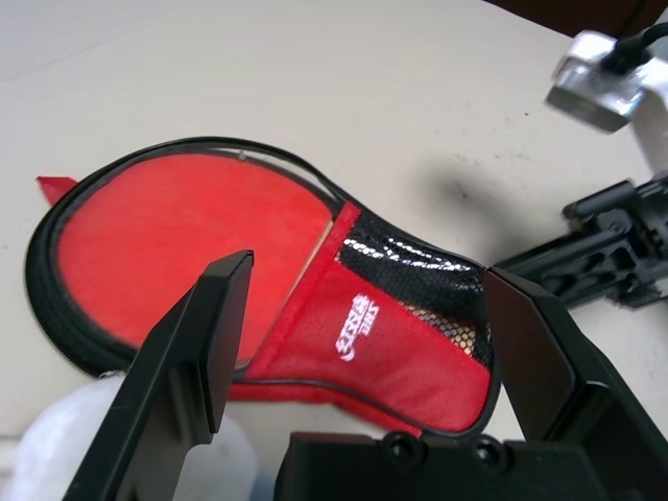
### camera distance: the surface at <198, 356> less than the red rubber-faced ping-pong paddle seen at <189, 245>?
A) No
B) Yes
B)

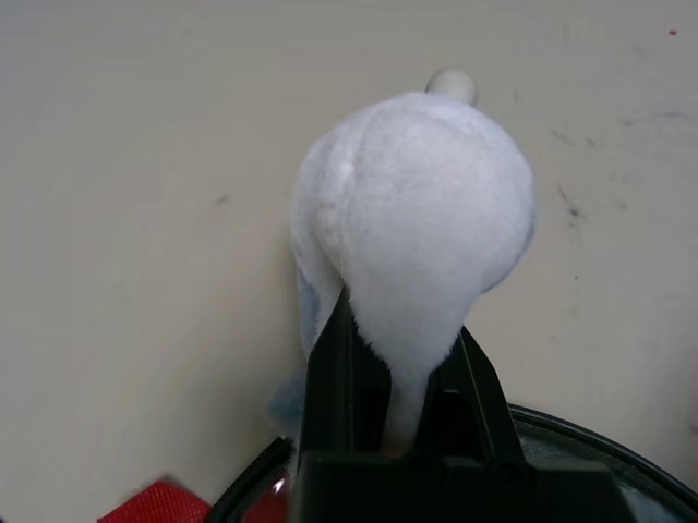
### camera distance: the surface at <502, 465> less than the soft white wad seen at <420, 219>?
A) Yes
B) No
A)

